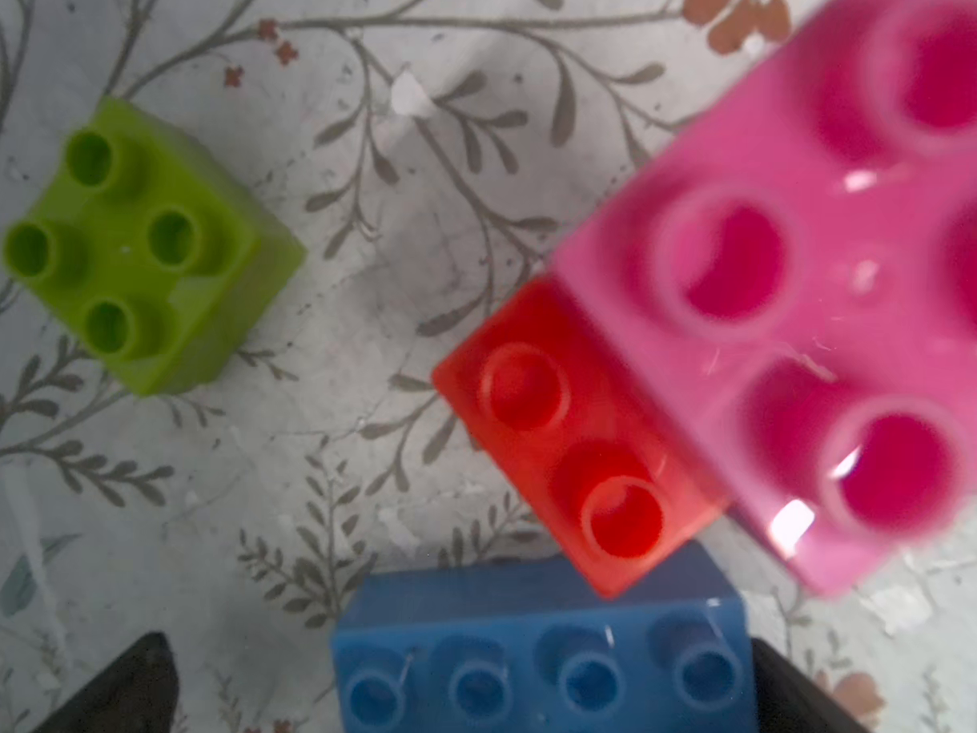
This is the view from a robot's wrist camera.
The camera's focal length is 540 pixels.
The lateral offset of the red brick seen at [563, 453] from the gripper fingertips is 11 mm right.
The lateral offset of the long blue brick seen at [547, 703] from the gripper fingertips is 12 mm right.
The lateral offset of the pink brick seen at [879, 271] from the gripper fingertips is 28 mm right.
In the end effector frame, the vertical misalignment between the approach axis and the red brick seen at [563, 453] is 53 mm up.
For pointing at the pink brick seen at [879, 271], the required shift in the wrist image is up.
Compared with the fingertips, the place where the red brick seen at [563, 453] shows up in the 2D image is higher.
